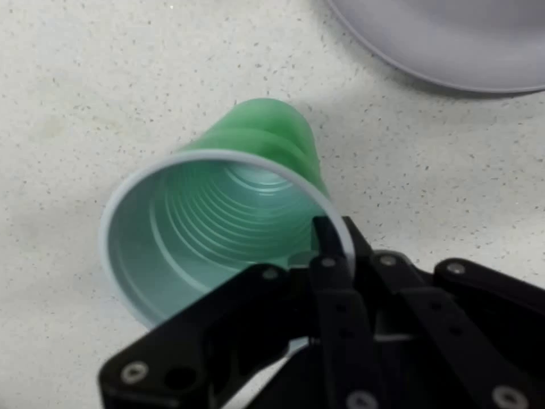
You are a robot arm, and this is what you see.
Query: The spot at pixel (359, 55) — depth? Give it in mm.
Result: 268
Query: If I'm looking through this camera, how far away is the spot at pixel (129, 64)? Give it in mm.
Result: 287
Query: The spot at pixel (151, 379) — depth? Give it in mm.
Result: 82
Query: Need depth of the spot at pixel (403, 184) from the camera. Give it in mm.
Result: 309
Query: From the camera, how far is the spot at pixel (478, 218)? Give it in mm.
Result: 316
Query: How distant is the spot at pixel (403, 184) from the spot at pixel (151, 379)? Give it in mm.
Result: 262
